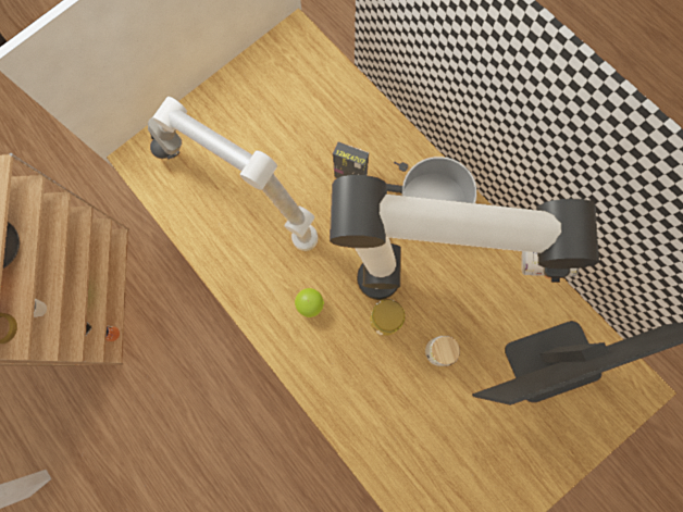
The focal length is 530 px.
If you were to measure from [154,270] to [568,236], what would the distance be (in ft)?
6.354

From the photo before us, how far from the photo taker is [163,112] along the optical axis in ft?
4.068

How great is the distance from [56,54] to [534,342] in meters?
1.429

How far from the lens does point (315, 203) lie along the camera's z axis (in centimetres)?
159.4

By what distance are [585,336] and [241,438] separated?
1.429 meters

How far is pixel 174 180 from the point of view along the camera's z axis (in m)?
1.617

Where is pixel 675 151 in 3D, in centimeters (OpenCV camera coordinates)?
(76.5, -24.0, 126.9)

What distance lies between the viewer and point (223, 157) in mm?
1161

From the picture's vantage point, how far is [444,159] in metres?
1.501

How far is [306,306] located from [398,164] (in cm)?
51.9

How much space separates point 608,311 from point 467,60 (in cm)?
110.1

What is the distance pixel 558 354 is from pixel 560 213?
56.8 cm

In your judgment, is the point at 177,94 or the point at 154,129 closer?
the point at 154,129

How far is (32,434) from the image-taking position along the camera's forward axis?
2.244 metres

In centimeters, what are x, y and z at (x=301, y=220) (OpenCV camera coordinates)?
(-10.2, -9.2, 134.8)

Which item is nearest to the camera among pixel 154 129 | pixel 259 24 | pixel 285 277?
pixel 154 129

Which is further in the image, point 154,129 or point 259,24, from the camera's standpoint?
point 259,24

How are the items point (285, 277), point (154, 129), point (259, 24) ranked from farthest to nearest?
point (259, 24) → point (285, 277) → point (154, 129)

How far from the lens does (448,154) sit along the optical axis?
226.2 cm

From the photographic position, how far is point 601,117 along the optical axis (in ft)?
4.539

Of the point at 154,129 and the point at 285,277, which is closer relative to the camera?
the point at 154,129

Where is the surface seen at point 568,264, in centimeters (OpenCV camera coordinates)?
(39.1, 1.5, 94.5)

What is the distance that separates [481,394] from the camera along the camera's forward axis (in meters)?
1.293
